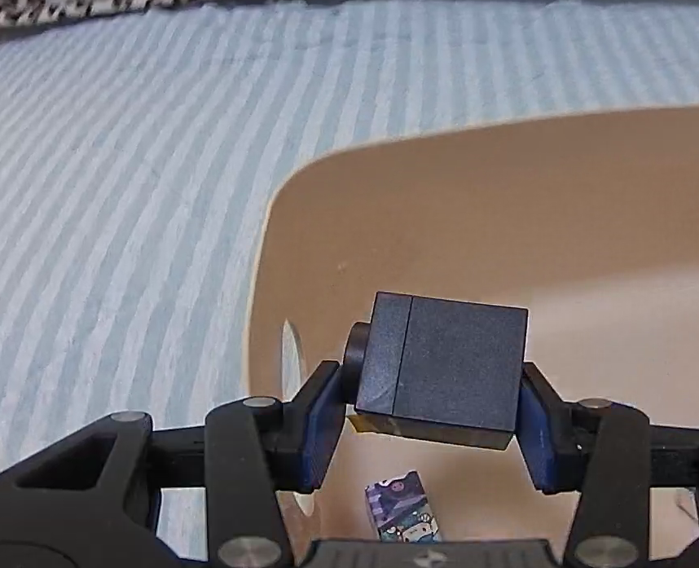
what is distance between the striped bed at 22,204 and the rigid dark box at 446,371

39.7 centimeters

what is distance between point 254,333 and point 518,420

9.5 centimeters

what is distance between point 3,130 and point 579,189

49.4 centimeters

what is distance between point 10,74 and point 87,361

43.7 centimeters

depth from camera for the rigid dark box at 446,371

13.1 centimeters

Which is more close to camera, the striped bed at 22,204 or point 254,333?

Point 254,333

